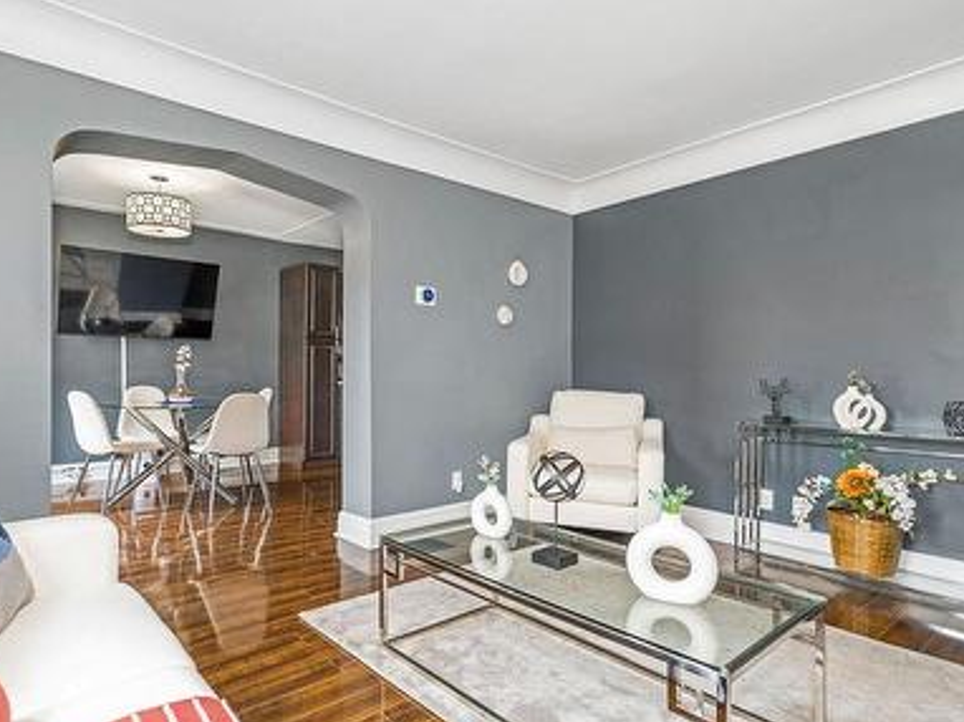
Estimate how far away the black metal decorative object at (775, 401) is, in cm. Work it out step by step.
Edge pixels: (773, 379), (778, 426)
Physical span ≈ 26.8 cm
Span in the image = √((778 - 773)² + (426 - 379)²) = 47 px
Focal length ≈ 570 px
Depth = focal length × physical span / span in the image = 570 × 26.8 / 47 = 325.0 cm
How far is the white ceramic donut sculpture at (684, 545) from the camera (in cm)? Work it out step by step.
Edge pixels: (625, 559), (717, 559)
Physical span ≈ 26.3 cm
Span in the image = 717 - 625 = 92 px
Depth = focal length × physical span / span in the image = 570 × 26.3 / 92 = 162.9 cm
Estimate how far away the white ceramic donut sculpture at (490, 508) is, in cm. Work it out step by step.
Edge pixels: (490, 484), (490, 538)
Physical span ≈ 21.2 cm
Span in the image = 538 - 484 = 54 px
Depth = focal length × physical span / span in the image = 570 × 21.2 / 54 = 223.8 cm
